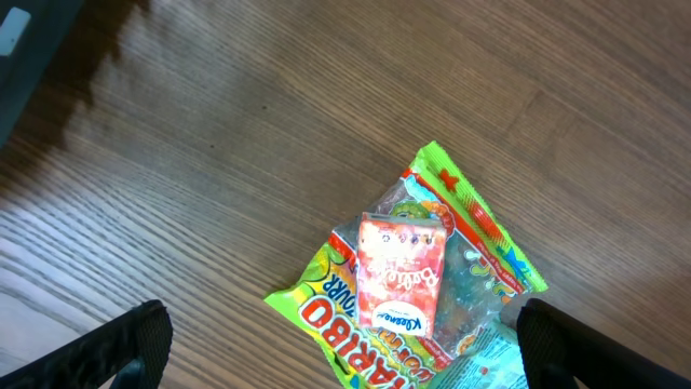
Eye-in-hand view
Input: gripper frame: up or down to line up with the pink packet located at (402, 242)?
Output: down
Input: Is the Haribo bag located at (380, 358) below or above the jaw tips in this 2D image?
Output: below
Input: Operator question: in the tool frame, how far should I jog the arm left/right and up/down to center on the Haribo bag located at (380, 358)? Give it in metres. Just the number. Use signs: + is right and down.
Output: [0.025, 0.142]
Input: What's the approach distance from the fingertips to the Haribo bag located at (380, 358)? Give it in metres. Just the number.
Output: 0.102
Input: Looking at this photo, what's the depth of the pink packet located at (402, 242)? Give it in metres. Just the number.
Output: 0.208
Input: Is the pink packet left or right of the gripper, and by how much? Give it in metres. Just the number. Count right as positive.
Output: 0.033
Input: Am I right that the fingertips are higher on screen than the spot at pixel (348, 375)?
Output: yes
